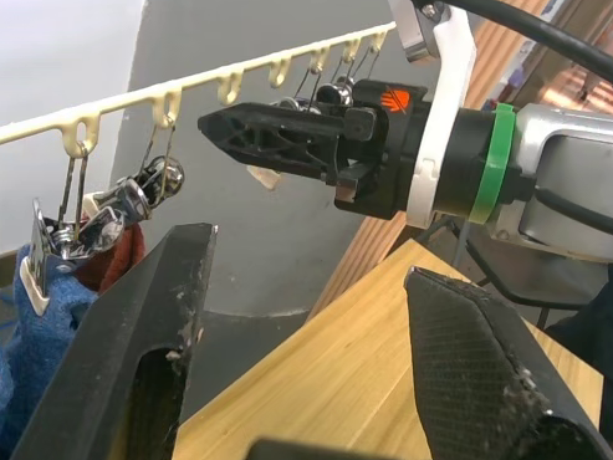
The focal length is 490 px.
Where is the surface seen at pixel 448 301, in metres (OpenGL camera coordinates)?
(0.025, -0.013, -0.087)

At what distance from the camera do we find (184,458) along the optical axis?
1.115ft

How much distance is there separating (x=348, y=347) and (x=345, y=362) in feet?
0.065

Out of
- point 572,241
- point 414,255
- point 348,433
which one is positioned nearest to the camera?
point 572,241

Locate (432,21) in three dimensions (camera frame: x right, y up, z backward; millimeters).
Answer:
(50, 84, -202)

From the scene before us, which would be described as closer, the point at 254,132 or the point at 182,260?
the point at 182,260

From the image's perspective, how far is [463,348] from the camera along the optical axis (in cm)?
7.9

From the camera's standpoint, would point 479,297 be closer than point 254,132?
Yes

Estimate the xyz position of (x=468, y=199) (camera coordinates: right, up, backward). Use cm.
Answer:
(7.0, 1.3, -21.7)

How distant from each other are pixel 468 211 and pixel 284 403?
25.0cm

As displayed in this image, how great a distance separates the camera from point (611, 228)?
191mm

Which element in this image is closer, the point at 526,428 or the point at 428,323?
the point at 526,428

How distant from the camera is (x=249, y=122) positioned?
0.737 feet

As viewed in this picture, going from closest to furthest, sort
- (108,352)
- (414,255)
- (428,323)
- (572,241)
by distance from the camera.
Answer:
1. (108,352)
2. (428,323)
3. (572,241)
4. (414,255)

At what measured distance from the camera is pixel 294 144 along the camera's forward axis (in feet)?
0.726

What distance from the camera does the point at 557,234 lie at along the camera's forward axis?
209mm

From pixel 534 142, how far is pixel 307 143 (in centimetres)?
9.2

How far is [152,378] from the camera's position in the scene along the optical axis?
6.3 cm

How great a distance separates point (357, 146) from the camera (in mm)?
218

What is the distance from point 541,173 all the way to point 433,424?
0.154m

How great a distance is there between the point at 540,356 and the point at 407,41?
171 millimetres

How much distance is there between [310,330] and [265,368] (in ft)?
0.228

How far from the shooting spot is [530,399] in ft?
0.210
